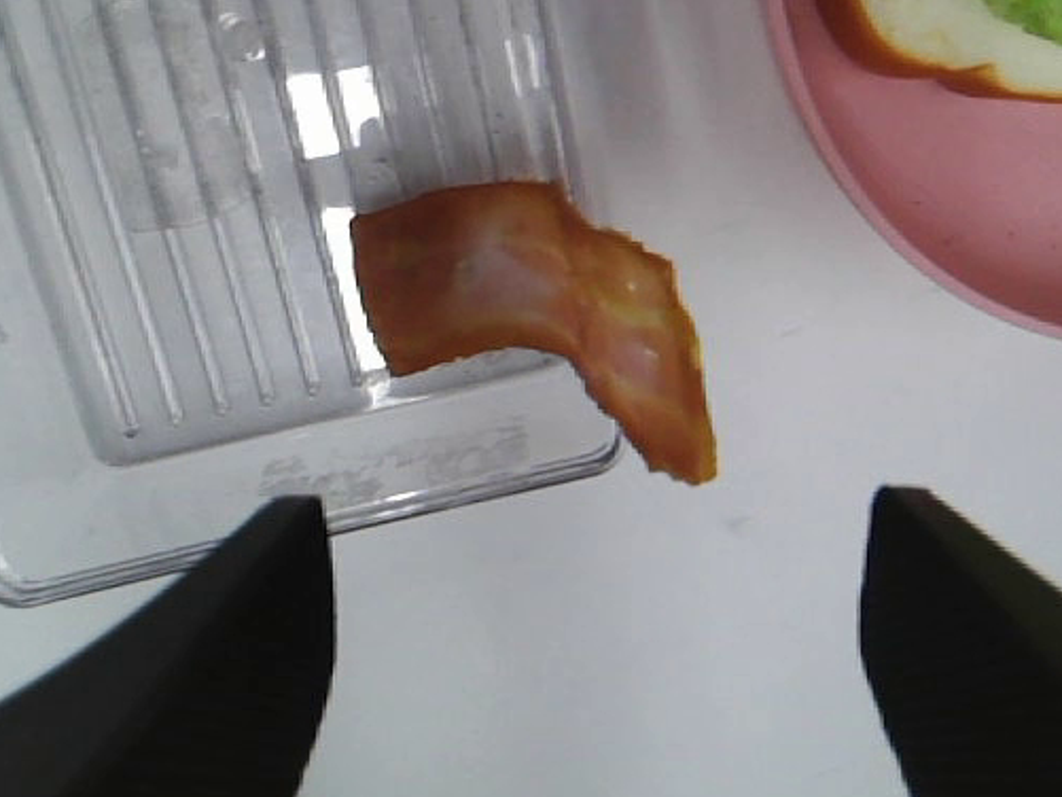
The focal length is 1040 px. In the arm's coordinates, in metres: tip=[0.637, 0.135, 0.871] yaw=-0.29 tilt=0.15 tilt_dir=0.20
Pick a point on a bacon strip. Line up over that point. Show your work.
Bacon strip: at (537, 306)
Going straight down, the gripper lands at: (512, 264)
Error right in the image ≈ 0.006 m
Error up in the image ≈ -0.010 m
Image right, in the arm's axes = (cos(yaw), sin(yaw)) = (cos(-0.29), sin(-0.29)) = (0.958, -0.286)
Image up, in the arm's axes = (-sin(yaw), cos(yaw)) = (0.286, 0.958)
Move = error right × image right + error up × image up = 0.006 × (0.958, -0.286) + (-0.010) × (0.286, 0.958) = (0.003, -0.011) m
Goal = tip + move = (0.637, 0.135) + (0.003, -0.011) = (0.640, 0.124) m
Distance to move = √(0.003² + (-0.011)²) = 0.011 m
Already lined up (within 0.02 m)? 0.011 < 0.02, so yes
